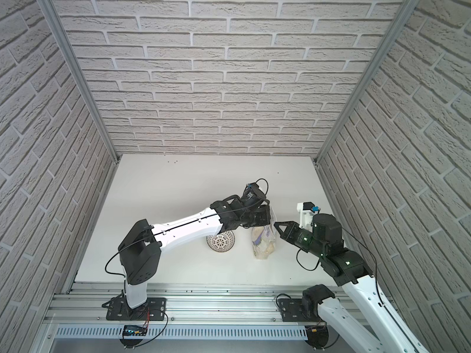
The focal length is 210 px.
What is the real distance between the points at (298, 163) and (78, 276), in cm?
119.7
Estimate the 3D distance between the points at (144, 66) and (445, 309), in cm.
127.3
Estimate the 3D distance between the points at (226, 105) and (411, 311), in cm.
102.0
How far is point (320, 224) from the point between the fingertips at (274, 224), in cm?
21.0
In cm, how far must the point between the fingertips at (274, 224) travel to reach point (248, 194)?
23.7
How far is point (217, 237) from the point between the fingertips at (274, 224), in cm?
26.0
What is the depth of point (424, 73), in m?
0.66
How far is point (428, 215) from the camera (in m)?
0.64
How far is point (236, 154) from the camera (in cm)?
124.1
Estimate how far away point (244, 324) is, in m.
0.74
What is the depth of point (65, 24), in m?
0.76
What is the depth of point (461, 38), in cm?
56.1
